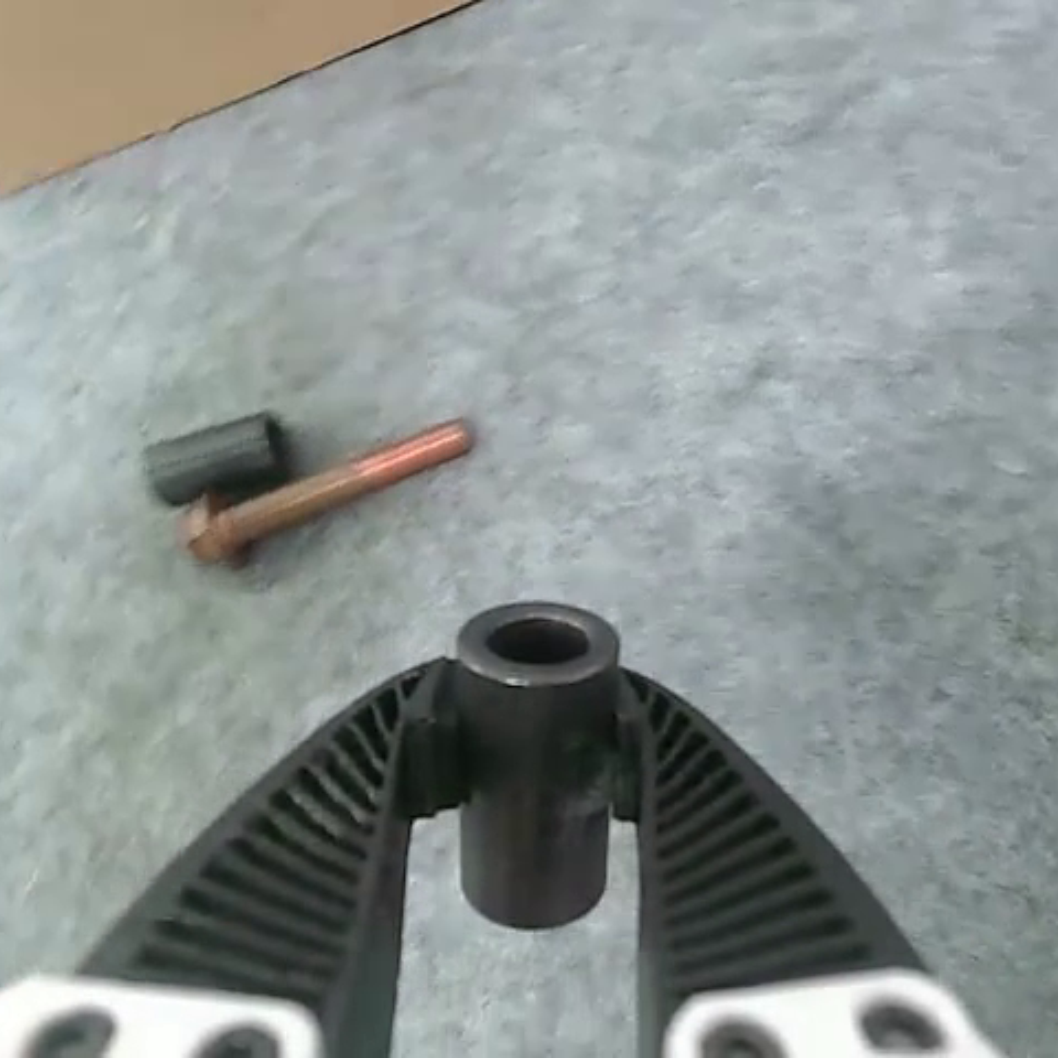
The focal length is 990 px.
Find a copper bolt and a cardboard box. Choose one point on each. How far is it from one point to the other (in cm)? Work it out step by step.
Copper bolt: at (219, 530), depth ≈ 24.1 cm
Cardboard box: at (18, 89), depth ≈ 28.8 cm
Difference in the image plane ≈ 14.8 cm
Depth difference = 28.8 - 24.1 = 4.7 cm
Total distance = sqrt(difference in the image plane^2 + depth difference^2) = sqrt(14.8^2 + 4.7^2) = 15.5 cm
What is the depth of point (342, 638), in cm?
24.3
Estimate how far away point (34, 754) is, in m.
0.252
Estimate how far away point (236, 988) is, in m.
0.075
